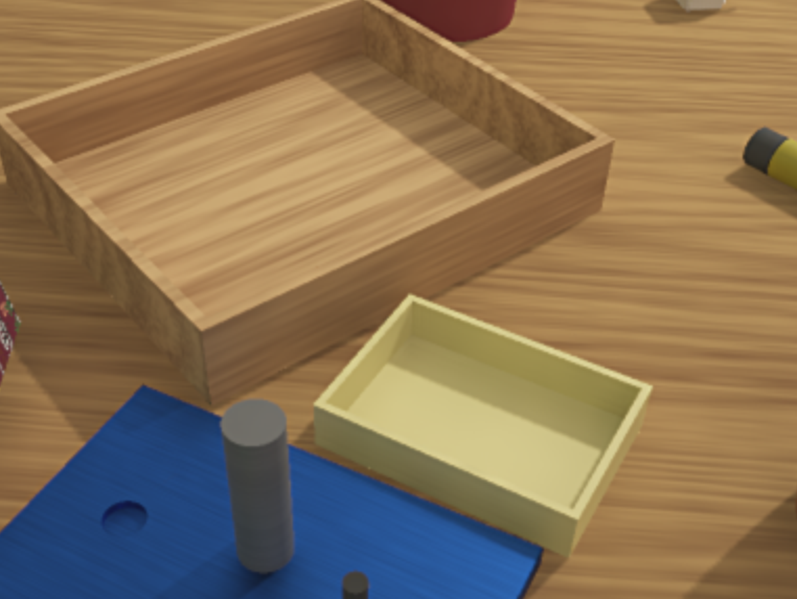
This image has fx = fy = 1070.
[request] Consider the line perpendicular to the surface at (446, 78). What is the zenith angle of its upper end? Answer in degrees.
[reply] around 90 degrees
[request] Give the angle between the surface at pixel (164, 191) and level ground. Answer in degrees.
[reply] around 0 degrees
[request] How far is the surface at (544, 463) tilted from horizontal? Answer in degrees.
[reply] around 0 degrees
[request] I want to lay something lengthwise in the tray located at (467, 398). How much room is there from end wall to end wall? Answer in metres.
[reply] around 0.09 metres
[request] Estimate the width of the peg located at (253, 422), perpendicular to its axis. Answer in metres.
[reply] around 0.02 metres
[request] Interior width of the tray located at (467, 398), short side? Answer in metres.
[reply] around 0.06 metres
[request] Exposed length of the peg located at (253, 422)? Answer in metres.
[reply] around 0.06 metres
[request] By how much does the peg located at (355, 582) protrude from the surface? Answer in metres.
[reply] around 0.02 metres
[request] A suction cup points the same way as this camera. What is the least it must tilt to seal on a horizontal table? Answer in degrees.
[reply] around 50 degrees
